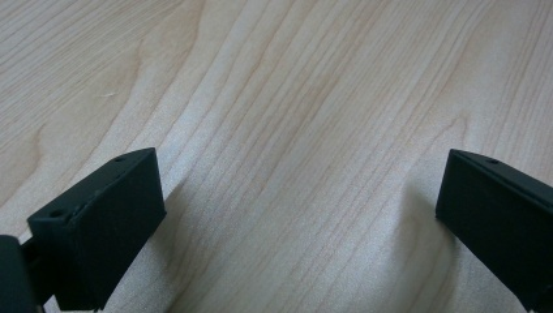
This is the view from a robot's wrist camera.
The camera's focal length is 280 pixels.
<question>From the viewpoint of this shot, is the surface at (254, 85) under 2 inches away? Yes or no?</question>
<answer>no</answer>
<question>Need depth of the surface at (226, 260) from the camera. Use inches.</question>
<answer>3.5</answer>
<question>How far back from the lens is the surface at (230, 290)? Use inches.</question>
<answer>3.4</answer>
